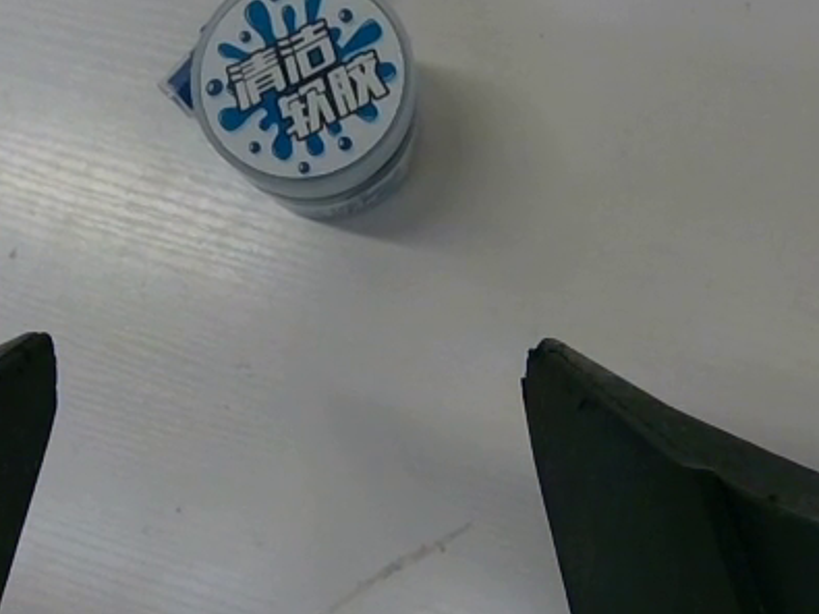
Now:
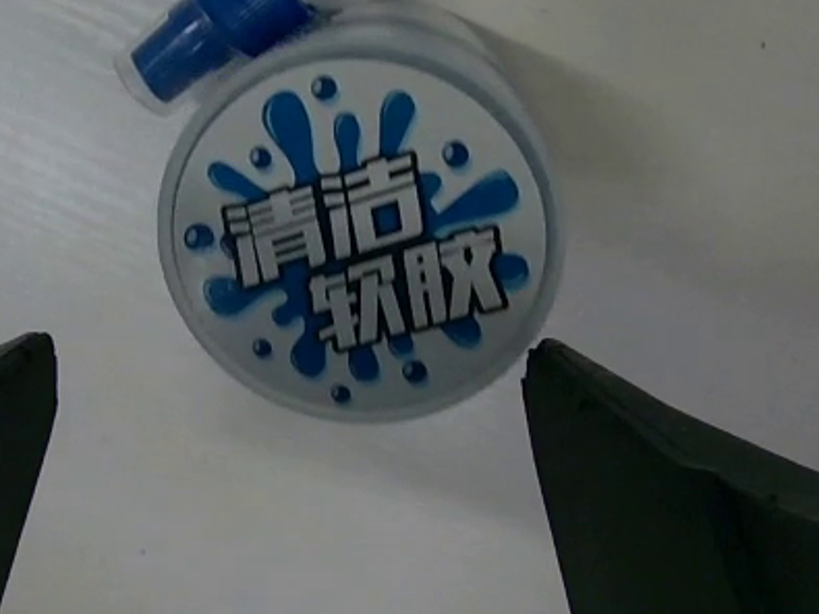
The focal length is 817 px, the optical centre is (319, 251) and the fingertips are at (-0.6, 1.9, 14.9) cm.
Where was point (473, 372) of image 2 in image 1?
[378, 136]
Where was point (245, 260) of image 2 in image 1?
[241, 95]
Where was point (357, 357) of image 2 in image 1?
[310, 141]
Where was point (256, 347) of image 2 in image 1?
[251, 147]
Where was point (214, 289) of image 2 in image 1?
[225, 115]
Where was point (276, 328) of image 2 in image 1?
[262, 133]
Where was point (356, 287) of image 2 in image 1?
[304, 99]
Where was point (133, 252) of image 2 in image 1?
[165, 237]
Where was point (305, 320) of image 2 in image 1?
[278, 124]
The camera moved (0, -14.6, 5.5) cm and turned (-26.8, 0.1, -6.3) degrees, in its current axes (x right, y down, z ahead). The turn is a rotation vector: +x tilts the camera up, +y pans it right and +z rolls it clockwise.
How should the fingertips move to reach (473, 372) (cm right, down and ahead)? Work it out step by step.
In image 1: (378, 136)
Lens distortion: small
Corrected for the turn = (378, 136) rotated by (26.8, -0.1, 6.3) degrees = (427, -306)
Disparity in y = -306 - 372 = -678 px
Pixels from centre = -306 - 251 = -557 px
Depth = (focal length · move down - pixels from centre · move ahead) / disparity = (817 · (-14.6) - (-557) · 5.5) / (-678) = (-11928.2 - (-3063.5)) / (-678) = -8864.7 / (-678) = 13.1 cm
Right of the camera = (x - centre x) · depth / focal length = (473 - 319) · 13.1 / 817 = 2.5 cm
Down from the camera = (y - centre y) · depth / focal length = (372 - 251) · 13.1 / 817 = 1.9 cm
From the fingertips = (right, down, depth) - fingertips = (2.5, 1.9, 13.1) - (-0.6, 1.9, 14.9) = (3.1, 0.0, -1.8) cm
Between the fingers? maybe
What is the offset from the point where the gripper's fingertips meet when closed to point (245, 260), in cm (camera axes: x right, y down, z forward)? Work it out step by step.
In image 1: (241, 95)
Lens distortion: small
Corrected for the turn = (241, 95) rotated by (26.8, -0.1, 6.3) degrees = (267, -388)
Disparity in y = -388 - 260 = -648 px
Pixels from centre = -388 - 251 = -639 px
Depth = (focal length · move down - pixels from centre · move ahead) / disparity = (817 · (-14.6) - (-639) · 5.5) / (-648) = (-11928.2 - (-3514.5)) / (-648) = -8413.7 / (-648) = 13.0 cm
Right of the camera = (x - centre x) · depth / focal length = (245 - 319) · 13.0 / 817 = -1.2 cm
Down from the camera = (y - centre y) · depth / focal length = (260 - 251) · 13.0 / 817 = 0.1 cm
From the fingertips = (right, down, depth) - fingertips = (-1.2, 0.1, 13.0) - (-0.6, 1.9, 14.9) = (-0.6, -1.8, -1.9) cm
Between the fingers? no
